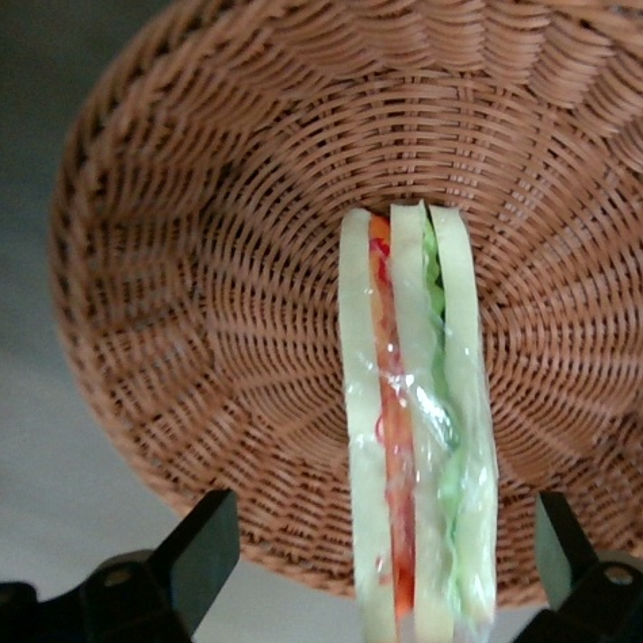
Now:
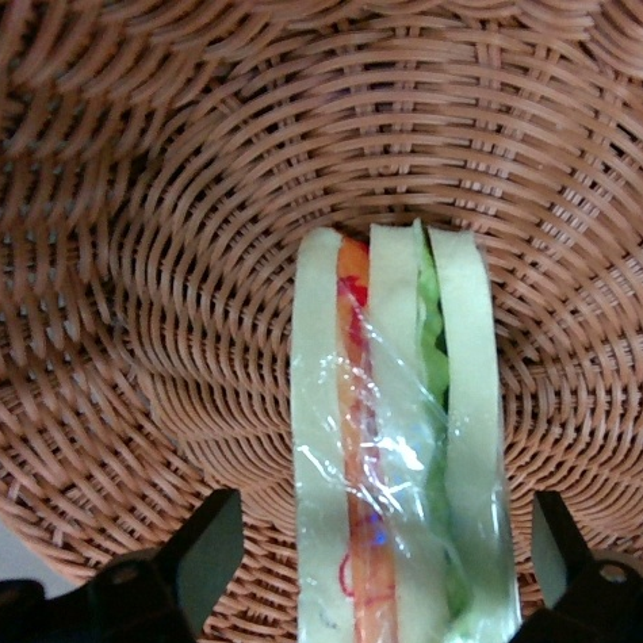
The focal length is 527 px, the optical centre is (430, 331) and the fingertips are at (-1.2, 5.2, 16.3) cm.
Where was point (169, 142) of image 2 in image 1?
[248, 155]
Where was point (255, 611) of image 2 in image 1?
[293, 527]
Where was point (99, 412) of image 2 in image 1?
[179, 360]
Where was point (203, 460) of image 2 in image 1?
[253, 404]
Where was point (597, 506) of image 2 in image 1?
[559, 427]
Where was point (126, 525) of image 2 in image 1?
[196, 452]
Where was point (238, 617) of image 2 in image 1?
[280, 532]
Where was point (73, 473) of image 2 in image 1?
[161, 406]
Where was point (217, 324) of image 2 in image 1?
[274, 287]
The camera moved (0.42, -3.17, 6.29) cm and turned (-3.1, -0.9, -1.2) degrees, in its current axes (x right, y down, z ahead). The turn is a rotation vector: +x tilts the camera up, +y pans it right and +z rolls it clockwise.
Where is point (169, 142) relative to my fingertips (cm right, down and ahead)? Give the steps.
Same point in image 1: (248, 155)
Lens distortion: small
With the camera's turn undone = (248, 155) rotated by (3.1, 0.9, 1.2) degrees = (258, 120)
Disparity in x = 258 − 169 = 89 px
Pixels from centre = 258 − 430 = -172 px
Depth = (focal length × move right − pixels from centre × move ahead) ÷ disparity = (527 × 0.42 − (-172) × 6.29) ÷ 89 = (221.34 − (-1081.88)) ÷ 89 = 1303.22 ÷ 89 = 14.6 cm
Right of the camera = (x − centre x) × depth ÷ focal length = (169 − 430) × 14.6 ÷ 527 = -7.2 cm
Down from the camera = (y − centre y) × depth ÷ focal length = (142 − 331) × 14.6 ÷ 527 = -5.2 cm
Offset = (right, down, depth) − fingertips = (-7.2, -5.2, 14.6) − (-1.2, 5.2, 16.3) = (-6.0, -10.4, -1.7) cm
Is that point where the fingertips would close? no
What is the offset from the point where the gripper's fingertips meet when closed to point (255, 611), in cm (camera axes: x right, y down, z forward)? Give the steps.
Same point in image 1: (293, 527)
Lens distortion: small
With the camera's turn undone = (293, 527) rotated by (3.1, 0.9, 1.2) degrees = (301, 492)
Disparity in y = 492 − 611 = -119 px
Pixels from centre = 492 − 331 = 161 px
Depth = (focal length × move down − pixels from centre × move ahead) ÷ disparity = (527 × (-3.17) − 161 × 6.29) ÷ (-119) = (-1670.59 − 1012.69) ÷ (-119) = -2683.28 ÷ (-119) = 22.5 cm
Right of the camera = (x − centre x) × depth ÷ focal length = (255 − 430) × 22.5 ÷ 527 = -7.5 cm
Down from the camera = (y − centre y) × depth ÷ focal length = (611 − 331) × 22.5 ÷ 527 = 12.0 cm
Offset = (right, down, depth) − fingertips = (-7.5, 12.0, 22.5) − (-1.2, 5.2, 16.3) = (-6.3, 6.8, 6.2) cm
Is that point where the fingertips would close? no
